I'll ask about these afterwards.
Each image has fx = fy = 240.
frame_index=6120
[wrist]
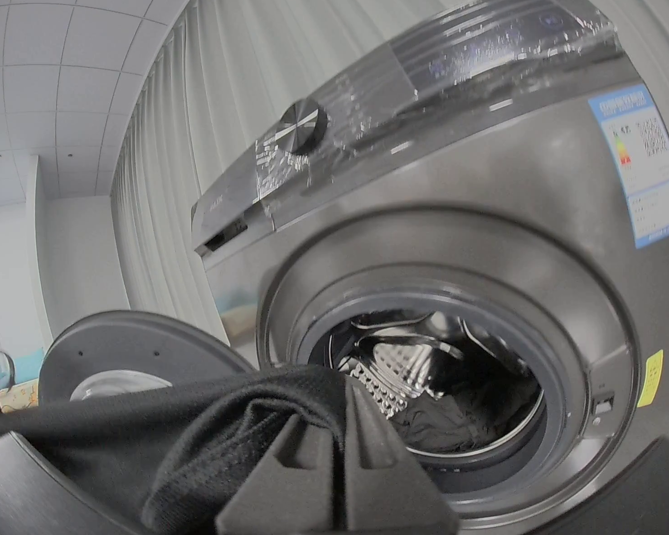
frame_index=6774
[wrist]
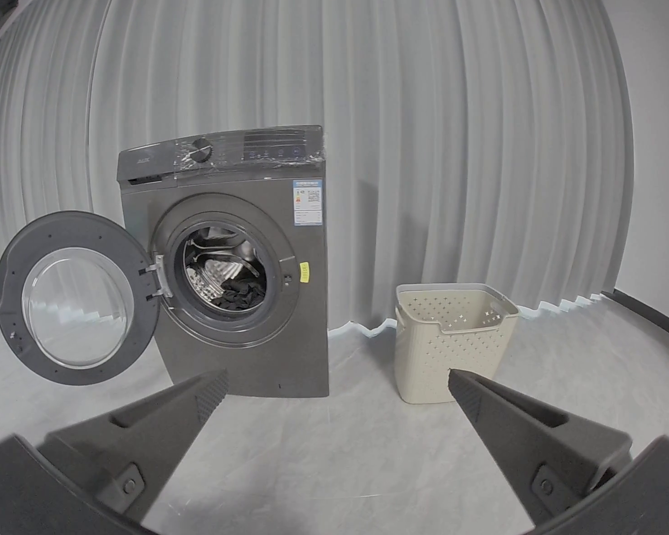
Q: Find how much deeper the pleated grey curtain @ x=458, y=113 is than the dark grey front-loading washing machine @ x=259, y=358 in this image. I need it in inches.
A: About 5.0 inches
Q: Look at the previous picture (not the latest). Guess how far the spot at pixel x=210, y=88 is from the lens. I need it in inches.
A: About 36.8 inches
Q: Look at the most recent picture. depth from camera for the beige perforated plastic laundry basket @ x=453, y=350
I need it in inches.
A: About 24.9 inches
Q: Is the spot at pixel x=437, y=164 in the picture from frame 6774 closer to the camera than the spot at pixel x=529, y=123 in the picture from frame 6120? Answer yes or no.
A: No
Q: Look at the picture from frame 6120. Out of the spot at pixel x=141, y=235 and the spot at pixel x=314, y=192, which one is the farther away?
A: The spot at pixel x=141, y=235
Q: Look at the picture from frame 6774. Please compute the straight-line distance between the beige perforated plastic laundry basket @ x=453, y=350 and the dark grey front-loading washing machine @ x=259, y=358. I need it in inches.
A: About 22.9 inches
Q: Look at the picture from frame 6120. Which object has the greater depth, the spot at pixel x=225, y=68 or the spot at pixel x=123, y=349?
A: The spot at pixel x=225, y=68
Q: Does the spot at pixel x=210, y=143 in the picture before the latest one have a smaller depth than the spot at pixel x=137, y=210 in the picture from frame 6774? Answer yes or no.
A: No
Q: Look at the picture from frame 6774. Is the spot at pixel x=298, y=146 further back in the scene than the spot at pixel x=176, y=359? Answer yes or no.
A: No
